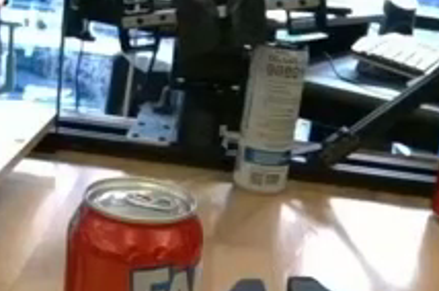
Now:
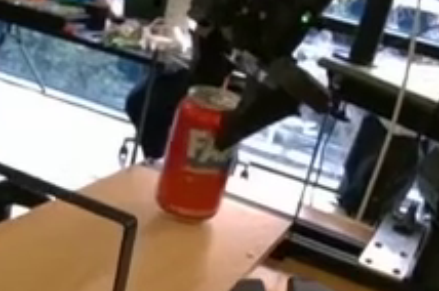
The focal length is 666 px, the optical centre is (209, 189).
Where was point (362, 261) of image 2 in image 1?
[129, 137]
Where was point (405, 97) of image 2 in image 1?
[140, 2]
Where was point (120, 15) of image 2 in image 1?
out of view
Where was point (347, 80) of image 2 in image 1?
out of view
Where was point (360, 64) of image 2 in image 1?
out of view
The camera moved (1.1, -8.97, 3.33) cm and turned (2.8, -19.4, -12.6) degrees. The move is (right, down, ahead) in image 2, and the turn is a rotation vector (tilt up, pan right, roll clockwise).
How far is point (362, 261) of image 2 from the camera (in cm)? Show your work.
Match in image 1: (129, 137)
Lens distortion: small
With the camera's turn undone = (129, 137) rotated by (-2.8, 19.4, 12.6) degrees = (365, 178)
Shift in y = 178 − 261 = -83 px
Pixels from centre = 178 − 189 = -11 px
Depth = (focal length × move down − pixels from centre × move ahead) ÷ shift = (666 × (-8.97) − (-11) × 3.33) ÷ (-83) = (-5974.02 − (-36.63)) ÷ (-83) = -5937.39 ÷ (-83) = 71.5 cm
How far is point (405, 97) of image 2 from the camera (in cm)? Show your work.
Match in image 1: (140, 2)
Lens distortion: small
With the camera's turn undone = (140, 2) rotated by (-2.8, 19.4, 12.6) degrees = (407, 46)
Shift in y = 46 − 97 = -51 px
Pixels from centre = 46 − 189 = -143 px
Depth = (focal length × move down − pixels from centre × move ahead) ÷ shift = (666 × (-8.97) − (-143) × 3.33) ÷ (-51) = (-5974.02 − (-476.19)) ÷ (-51) = -5497.83 ÷ (-51) = 107.8 cm
